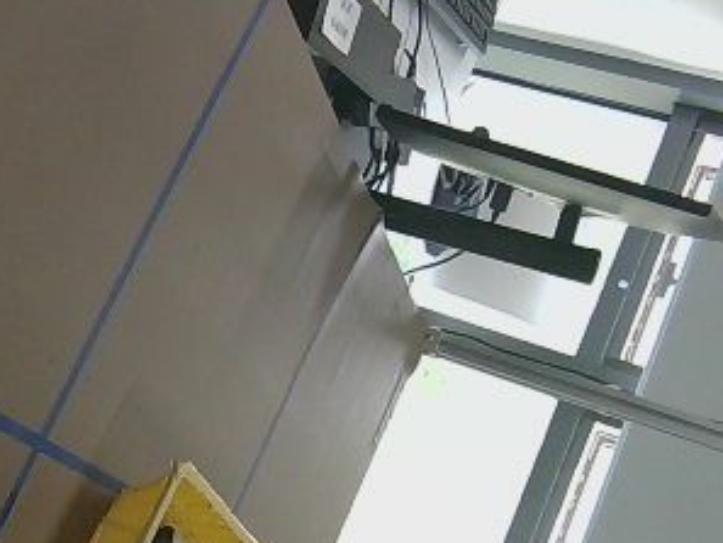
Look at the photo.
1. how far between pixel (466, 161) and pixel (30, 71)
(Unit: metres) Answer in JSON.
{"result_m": 0.577}
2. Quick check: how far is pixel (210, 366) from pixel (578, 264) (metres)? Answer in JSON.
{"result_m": 0.474}
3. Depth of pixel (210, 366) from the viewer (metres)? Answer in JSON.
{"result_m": 0.976}
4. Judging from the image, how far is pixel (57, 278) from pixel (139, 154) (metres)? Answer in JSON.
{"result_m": 0.107}
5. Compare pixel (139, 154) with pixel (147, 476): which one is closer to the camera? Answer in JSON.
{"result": "pixel (139, 154)"}
